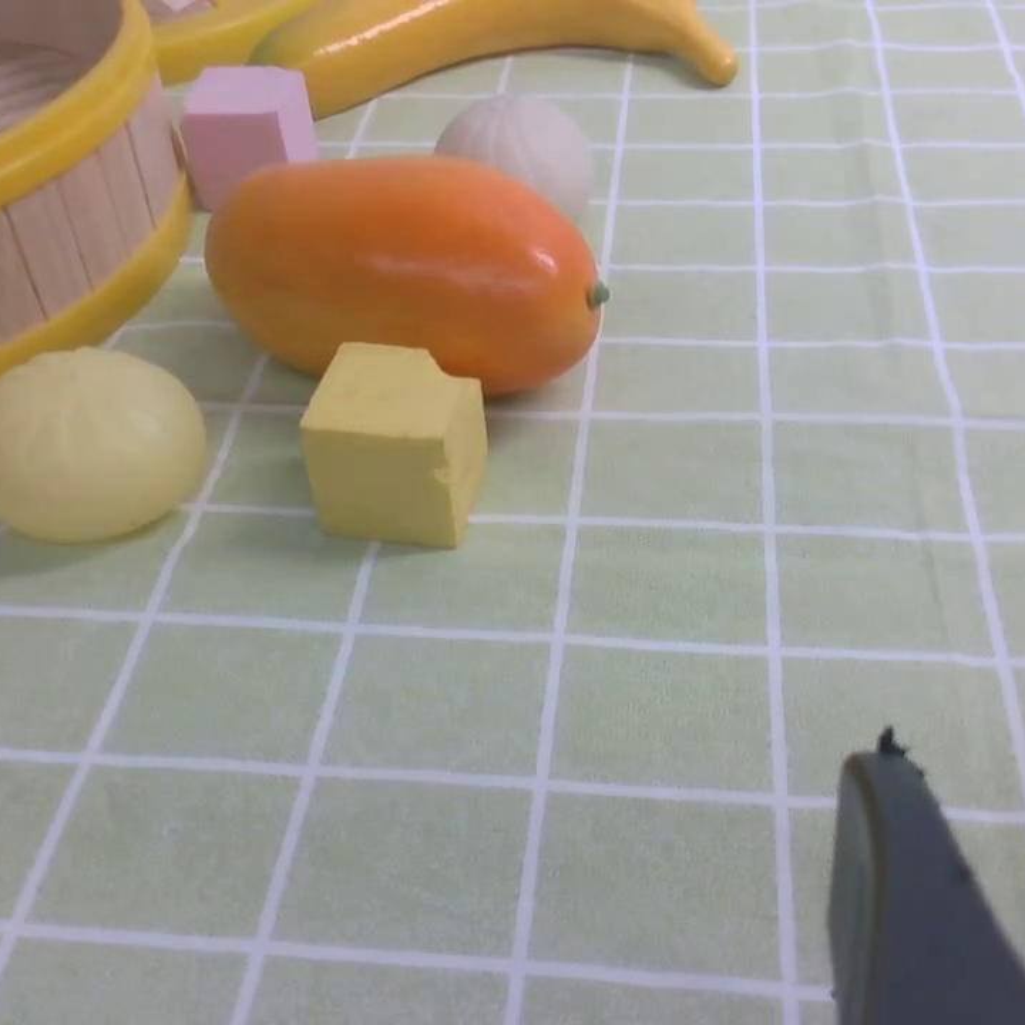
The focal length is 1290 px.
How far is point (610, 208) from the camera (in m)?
0.411
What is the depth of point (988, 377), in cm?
33.5
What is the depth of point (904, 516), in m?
0.303
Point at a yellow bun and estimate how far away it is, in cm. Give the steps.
Pixel: (83, 446)
Edges: (71, 350), (97, 540)
Size in the image = √((97 − 71)² + (540 − 350)²) = 192 px
True size ≈ 4.8 cm
Depth = focal length × true size ÷ size in the image = 1290 × 4.8 ÷ 192 = 32.2 cm
